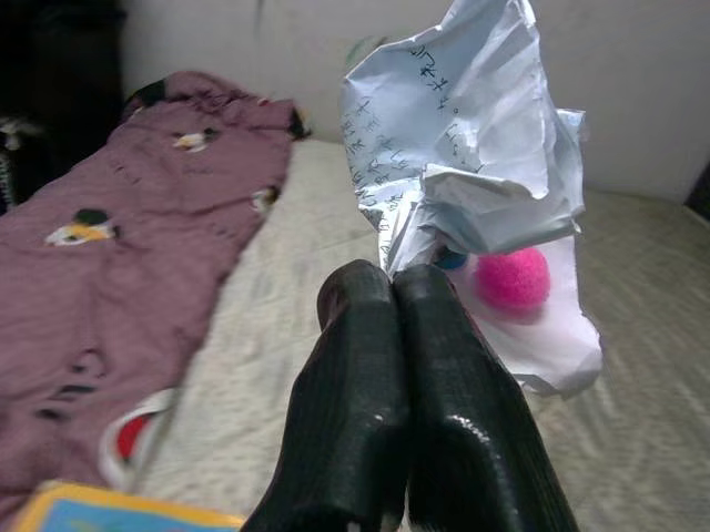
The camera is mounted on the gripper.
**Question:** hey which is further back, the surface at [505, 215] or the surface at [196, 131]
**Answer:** the surface at [196, 131]

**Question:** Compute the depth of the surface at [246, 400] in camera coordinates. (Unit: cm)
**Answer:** approximately 53.8 centimeters

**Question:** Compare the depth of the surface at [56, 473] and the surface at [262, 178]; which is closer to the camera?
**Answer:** the surface at [56, 473]

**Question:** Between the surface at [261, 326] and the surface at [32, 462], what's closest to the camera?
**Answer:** the surface at [32, 462]

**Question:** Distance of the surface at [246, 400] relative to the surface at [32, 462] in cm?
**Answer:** approximately 21.0 centimeters

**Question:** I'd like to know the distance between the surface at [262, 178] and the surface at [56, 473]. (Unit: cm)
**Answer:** approximately 69.6 centimeters

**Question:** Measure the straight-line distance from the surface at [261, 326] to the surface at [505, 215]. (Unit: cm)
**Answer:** approximately 57.7 centimeters

